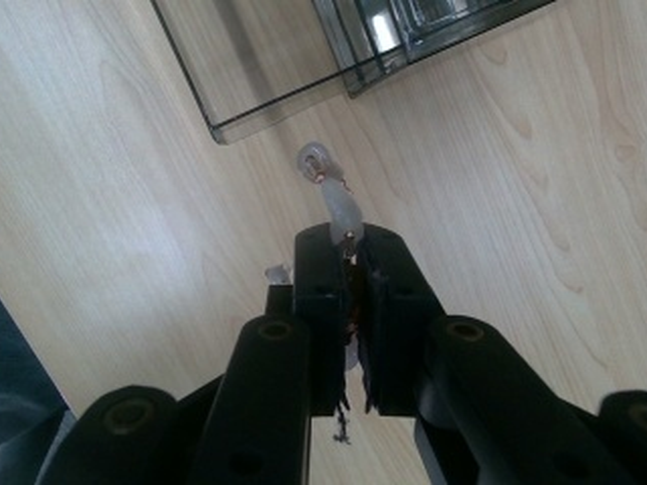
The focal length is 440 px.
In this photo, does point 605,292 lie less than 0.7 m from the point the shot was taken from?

yep

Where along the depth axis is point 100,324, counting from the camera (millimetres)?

approximately 275 mm

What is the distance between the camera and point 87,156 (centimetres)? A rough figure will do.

approximately 25 cm

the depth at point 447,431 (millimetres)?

approximately 75 mm

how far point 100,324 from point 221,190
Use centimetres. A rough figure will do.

approximately 12 cm

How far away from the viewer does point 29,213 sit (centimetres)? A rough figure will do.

approximately 26 cm

